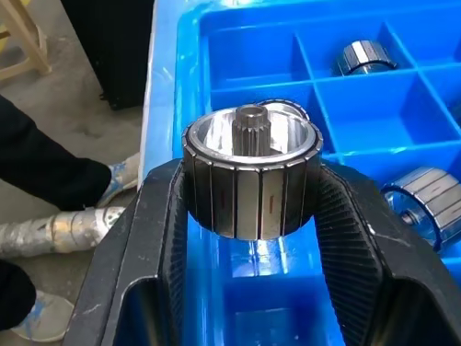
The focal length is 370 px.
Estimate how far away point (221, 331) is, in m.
0.102
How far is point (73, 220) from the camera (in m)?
0.875
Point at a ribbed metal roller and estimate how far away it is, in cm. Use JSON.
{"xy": [253, 160], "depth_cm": 8.1}
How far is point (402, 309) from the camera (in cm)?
6.0
